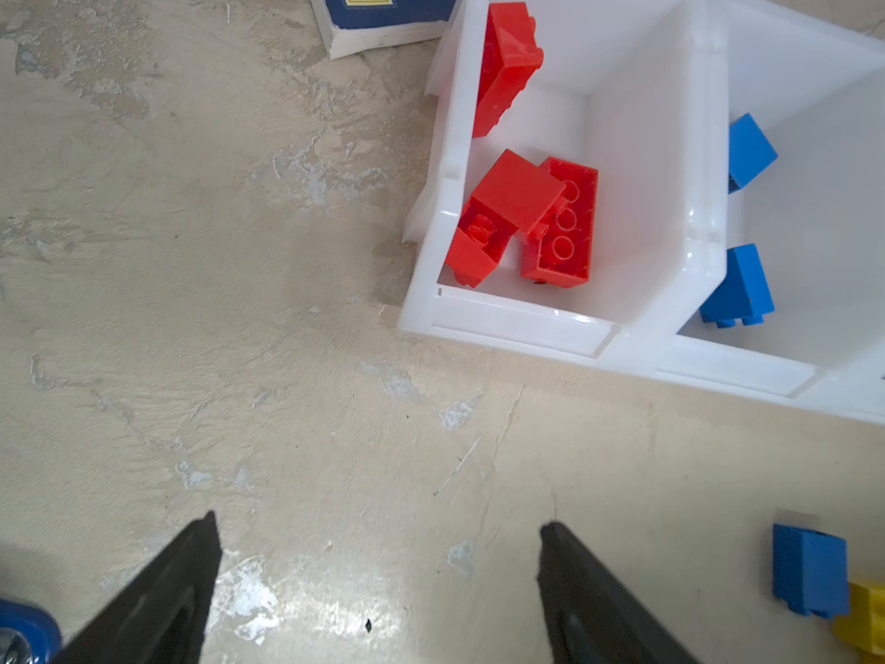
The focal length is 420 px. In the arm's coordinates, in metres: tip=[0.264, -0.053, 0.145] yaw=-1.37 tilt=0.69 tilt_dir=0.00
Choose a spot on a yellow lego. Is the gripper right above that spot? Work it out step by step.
Yellow lego: pixel (881, 631)
Going straight down, the gripper lands at: (337, 467)
Gap right in the image ≈ 0.303 m
Gap up in the image ≈ -0.088 m
Image right, in the arm's axes = (cos(yaw), sin(yaw)) = (cos(-1.37), sin(-1.37)) = (0.199, -0.980)
Image up, in the arm's axes = (-sin(yaw), cos(yaw)) = (0.980, 0.199)
Move = gap right × image right + gap up × image up = 0.303 × (0.199, -0.980) + (-0.088) × (0.980, 0.199) = (-0.026, -0.314) m
Goal = tip + move = (0.264, -0.053) + (-0.026, -0.314) = (0.238, -0.367) m
Length of the move = √((-0.026)² + (-0.314)²) = 0.315 m
Lined up (within 0.02 m)? 0.315 ≥ 0.02, so no
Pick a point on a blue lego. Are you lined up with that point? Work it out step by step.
Blue lego: pixel (752, 153)
Going straight down, the gripper lands at: (337, 467)
Gap right in the image ≈ 0.243 m
Gap up in the image ≈ 0.166 m
Image right, in the arm's axes = (cos(yaw), sin(yaw)) = (cos(-1.37), sin(-1.37)) = (0.199, -0.980)
Image up, in the arm's axes = (-sin(yaw), cos(yaw)) = (0.980, 0.199)
Move = gap right × image right + gap up × image up = 0.243 × (0.199, -0.980) + 0.166 × (0.980, 0.199) = (0.211, -0.205) m
Goal = tip + move = (0.264, -0.053) + (0.211, -0.205) = (0.475, -0.258) m
Length of the move = √(0.211² + (-0.205)²) = 0.294 m
Lined up (within 0.02 m)? 0.294 ≥ 0.02, so no
